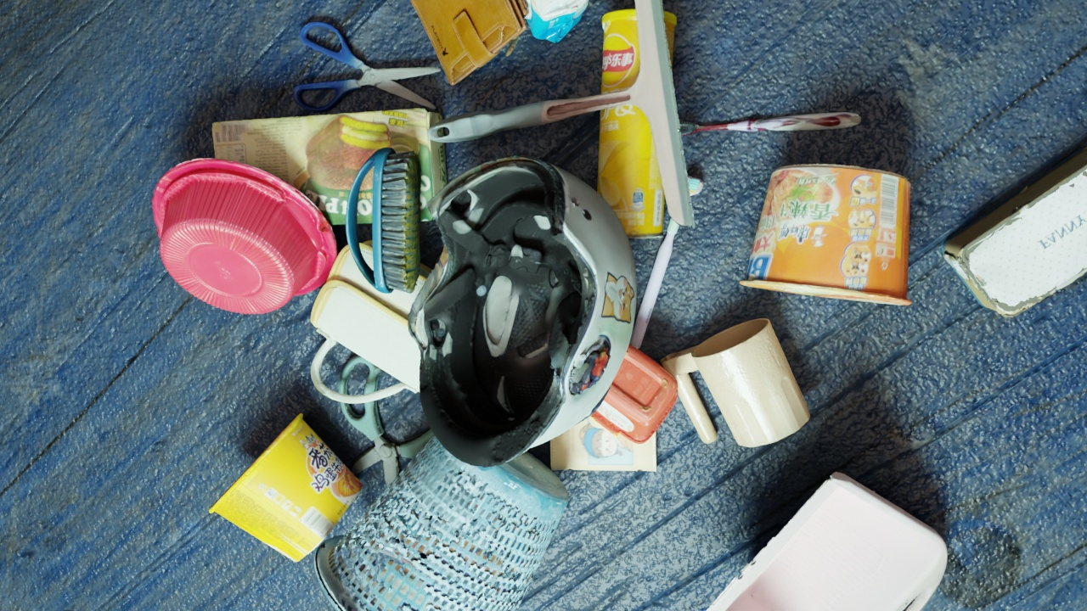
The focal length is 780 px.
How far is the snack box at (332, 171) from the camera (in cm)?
82.5
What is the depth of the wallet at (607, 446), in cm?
84.2
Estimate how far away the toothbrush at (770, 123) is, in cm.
76.8
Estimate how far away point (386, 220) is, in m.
0.737
